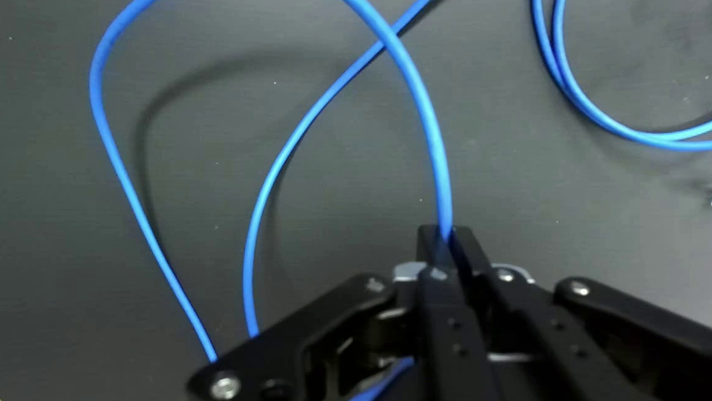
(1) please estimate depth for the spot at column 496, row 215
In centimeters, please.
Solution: The spot at column 496, row 215 sits about 33.5 cm away.
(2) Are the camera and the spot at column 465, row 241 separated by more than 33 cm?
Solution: no
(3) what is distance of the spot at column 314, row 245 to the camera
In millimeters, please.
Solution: Maybe 343 mm.
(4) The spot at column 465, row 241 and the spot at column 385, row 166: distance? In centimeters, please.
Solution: Somewhere around 17.9 cm.
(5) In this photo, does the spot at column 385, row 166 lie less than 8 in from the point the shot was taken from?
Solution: no
